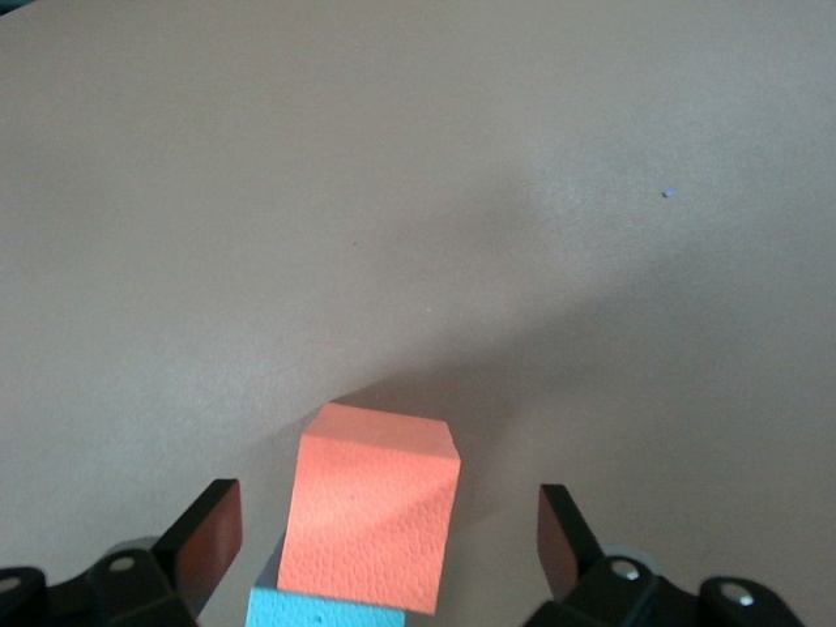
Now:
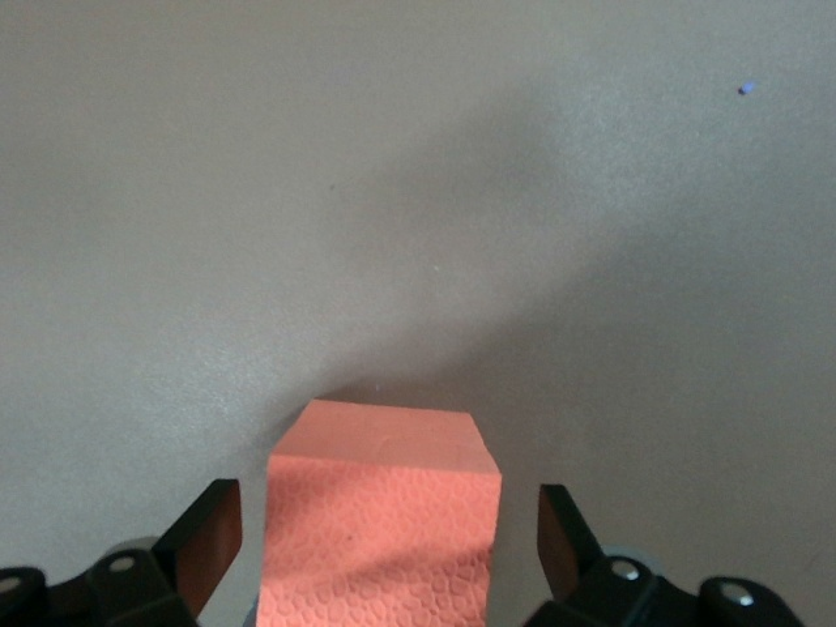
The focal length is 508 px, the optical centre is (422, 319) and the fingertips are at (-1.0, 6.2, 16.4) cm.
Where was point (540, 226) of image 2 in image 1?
[508, 284]
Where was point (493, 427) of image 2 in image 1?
[462, 432]
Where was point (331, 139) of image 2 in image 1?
[355, 206]
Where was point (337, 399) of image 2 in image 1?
[346, 403]
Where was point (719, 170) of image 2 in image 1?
[645, 251]
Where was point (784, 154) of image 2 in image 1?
[694, 243]
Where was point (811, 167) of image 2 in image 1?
[714, 254]
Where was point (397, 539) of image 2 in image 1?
[384, 500]
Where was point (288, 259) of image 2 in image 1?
[316, 294]
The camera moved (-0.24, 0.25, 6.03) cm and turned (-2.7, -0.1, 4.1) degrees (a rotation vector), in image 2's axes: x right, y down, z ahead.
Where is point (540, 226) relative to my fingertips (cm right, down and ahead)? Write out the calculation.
Same point in image 1: (508, 284)
Lens distortion: small
Corrected for the turn = (508, 284) rotated by (2.7, 0.1, -4.1) degrees = (506, 254)
Shift in x = 506 - 540 = -34 px
Pixels from centre = 506 - 422 = 84 px
Depth = (focal length · move right - pixels from centre · move ahead) / shift = (508 · (-0.24) - 84 · 6.03) / (-34) = (-121.92 - 506.52) / (-34) = -628.44 / (-34) = 18.5 cm
Right of the camera = (x - centre x) · depth / focal length = (540 - 422) · 18.5 / 508 = 4.3 cm
Down from the camera = (y - centre y) · depth / focal length = (226 - 319) · 18.5 / 508 = -3.4 cm
From the fingertips = (right, down, depth) - fingertips = (4.3, -3.4, 18.5) - (-1.0, 6.2, 16.4) = (5.3, -9.6, 2.1) cm
Is that point where the fingertips would close? no
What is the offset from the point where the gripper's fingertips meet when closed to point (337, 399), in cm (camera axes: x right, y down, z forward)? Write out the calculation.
Same point in image 1: (346, 403)
Lens distortion: small
Corrected for the turn = (346, 403) rotated by (2.7, 0.1, -4.1) degrees = (353, 384)
Shift in x = 353 - 337 = 16 px
Pixels from centre = 353 - 422 = -69 px
Depth = (focal length · move right - pixels from centre · move ahead) / shift = (508 · (-0.24) - (-69) · 6.03) / 16 = (-121.92 - (-416.07)) / 16 = 294.15 / 16 = 18.4 cm
Right of the camera = (x - centre x) · depth / focal length = (337 - 422) · 18.4 / 508 = -3.1 cm
Down from the camera = (y - centre y) · depth / focal length = (399 - 319) · 18.4 / 508 = 2.9 cm
From the fingertips = (right, down, depth) - fingertips = (-3.1, 2.9, 18.4) - (-1.0, 6.2, 16.4) = (-2.1, -3.3, 2.0) cm
Is that point where the fingertips would close? no
